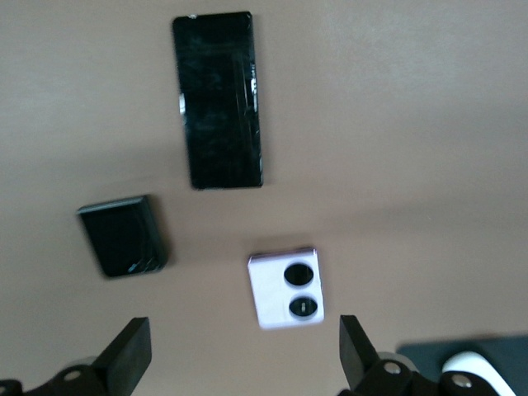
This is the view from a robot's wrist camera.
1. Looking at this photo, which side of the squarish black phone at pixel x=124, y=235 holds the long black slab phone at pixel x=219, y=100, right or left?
Right.
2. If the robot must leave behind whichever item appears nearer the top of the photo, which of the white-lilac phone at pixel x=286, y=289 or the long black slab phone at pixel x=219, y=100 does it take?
The white-lilac phone.
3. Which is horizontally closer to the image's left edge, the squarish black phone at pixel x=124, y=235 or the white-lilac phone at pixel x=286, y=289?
The squarish black phone.
